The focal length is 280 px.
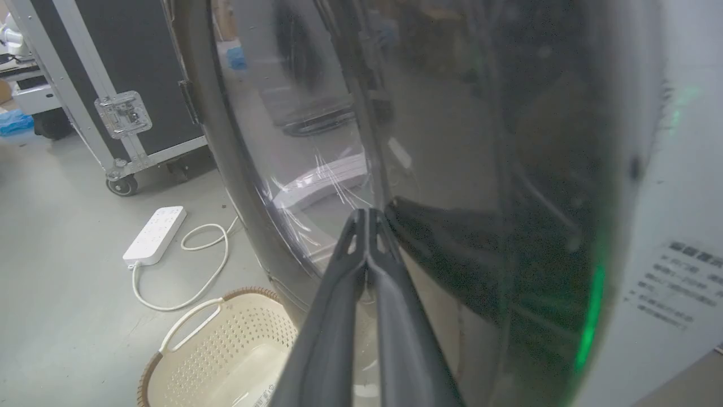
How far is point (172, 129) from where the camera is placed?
97.7 cm

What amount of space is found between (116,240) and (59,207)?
1.474 feet

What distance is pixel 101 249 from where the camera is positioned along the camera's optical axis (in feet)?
2.737

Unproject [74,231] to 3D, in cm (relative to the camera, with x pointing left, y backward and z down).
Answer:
(98.6, -90.7, 10.5)

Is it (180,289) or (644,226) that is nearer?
(644,226)

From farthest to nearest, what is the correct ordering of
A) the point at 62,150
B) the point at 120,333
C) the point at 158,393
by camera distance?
the point at 62,150 > the point at 120,333 > the point at 158,393

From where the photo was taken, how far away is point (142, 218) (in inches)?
37.48

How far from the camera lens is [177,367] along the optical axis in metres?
0.440

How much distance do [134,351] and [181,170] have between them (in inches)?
29.25

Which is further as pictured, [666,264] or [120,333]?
[120,333]

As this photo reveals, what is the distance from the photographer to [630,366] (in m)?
0.153

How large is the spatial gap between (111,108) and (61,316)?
1.977ft

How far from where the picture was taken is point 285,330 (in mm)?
530

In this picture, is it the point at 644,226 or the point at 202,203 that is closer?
the point at 644,226

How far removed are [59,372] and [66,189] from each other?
0.979 meters

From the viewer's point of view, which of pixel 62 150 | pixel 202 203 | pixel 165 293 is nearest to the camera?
pixel 165 293

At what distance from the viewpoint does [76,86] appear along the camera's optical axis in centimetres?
74.4

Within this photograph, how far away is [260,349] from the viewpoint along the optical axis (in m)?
0.562

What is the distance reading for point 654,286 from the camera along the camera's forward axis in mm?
128

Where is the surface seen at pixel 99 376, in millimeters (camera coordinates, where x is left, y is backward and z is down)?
(533, -530, 359)

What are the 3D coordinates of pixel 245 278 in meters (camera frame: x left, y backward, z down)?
(0.299, -0.721, 0.204)

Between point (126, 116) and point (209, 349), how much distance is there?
80.8cm

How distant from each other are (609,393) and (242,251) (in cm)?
81.4
